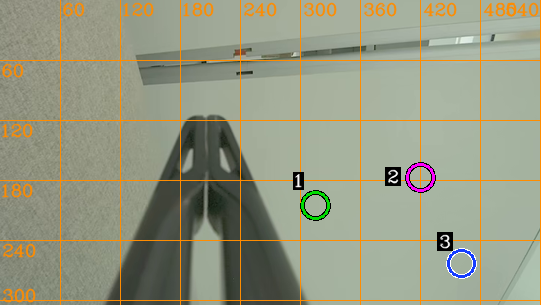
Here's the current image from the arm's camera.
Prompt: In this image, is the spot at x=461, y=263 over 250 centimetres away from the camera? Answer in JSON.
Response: {"estimate": false}

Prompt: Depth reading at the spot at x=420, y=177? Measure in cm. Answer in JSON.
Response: {"estimate_cm": 95.3}

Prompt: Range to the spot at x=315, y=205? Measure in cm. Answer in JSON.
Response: {"estimate_cm": 99.8}

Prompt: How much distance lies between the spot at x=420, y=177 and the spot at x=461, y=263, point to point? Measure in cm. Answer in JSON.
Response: {"estimate_cm": 38.1}

